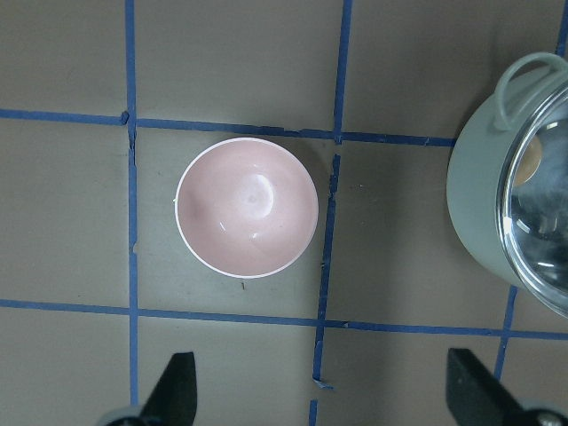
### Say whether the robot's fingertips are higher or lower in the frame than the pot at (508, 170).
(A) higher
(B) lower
B

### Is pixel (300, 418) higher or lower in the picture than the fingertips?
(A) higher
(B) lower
B

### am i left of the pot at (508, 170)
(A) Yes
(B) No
A

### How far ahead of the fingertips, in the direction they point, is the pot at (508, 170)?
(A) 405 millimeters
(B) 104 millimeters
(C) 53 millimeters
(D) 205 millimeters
D

